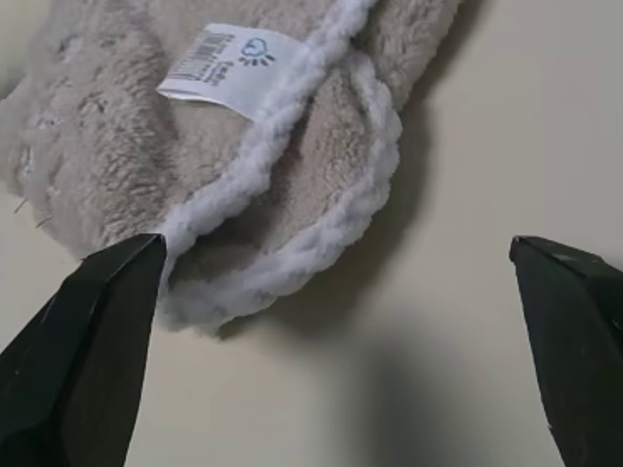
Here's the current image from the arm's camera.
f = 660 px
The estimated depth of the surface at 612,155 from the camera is 0.135 m.
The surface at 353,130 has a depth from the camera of 0.152 m.
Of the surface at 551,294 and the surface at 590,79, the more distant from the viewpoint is the surface at 590,79.
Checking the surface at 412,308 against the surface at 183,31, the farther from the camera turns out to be the surface at 183,31.
